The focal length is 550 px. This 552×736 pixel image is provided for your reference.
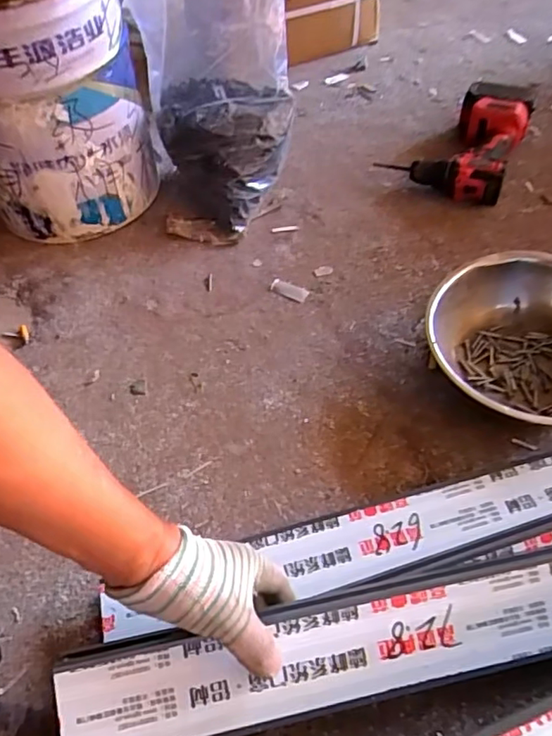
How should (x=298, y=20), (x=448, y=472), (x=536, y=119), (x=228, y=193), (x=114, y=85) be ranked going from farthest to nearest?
(x=298, y=20)
(x=536, y=119)
(x=228, y=193)
(x=114, y=85)
(x=448, y=472)

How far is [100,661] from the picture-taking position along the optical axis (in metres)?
0.392

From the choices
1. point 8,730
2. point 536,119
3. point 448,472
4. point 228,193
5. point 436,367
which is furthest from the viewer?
point 536,119

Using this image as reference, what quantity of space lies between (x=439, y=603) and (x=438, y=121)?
0.855 m

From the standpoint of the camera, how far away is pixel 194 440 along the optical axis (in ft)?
2.109

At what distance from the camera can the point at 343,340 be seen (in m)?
0.717

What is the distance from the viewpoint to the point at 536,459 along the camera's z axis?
565mm

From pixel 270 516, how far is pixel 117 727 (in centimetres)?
24.1

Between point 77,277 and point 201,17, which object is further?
point 77,277

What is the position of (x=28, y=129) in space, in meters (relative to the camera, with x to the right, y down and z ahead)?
(-0.316, -0.304, 0.706)

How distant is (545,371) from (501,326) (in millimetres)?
77

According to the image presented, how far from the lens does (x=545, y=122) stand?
3.194 ft

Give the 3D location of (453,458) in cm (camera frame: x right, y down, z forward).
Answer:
(19.5, 9.9, 60.7)

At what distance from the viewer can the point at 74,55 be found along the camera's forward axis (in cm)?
68.1

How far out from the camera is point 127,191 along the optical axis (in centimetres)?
84.7

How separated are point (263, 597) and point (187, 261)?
522mm

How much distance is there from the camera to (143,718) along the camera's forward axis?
1.286ft

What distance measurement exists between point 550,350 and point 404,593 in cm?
38.9

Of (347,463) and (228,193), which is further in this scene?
(228,193)

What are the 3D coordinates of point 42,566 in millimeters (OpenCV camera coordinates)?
(-237, 202, 563)

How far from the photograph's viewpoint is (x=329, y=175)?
3.052 feet

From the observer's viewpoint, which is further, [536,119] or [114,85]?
[536,119]

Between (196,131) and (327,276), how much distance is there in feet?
0.924
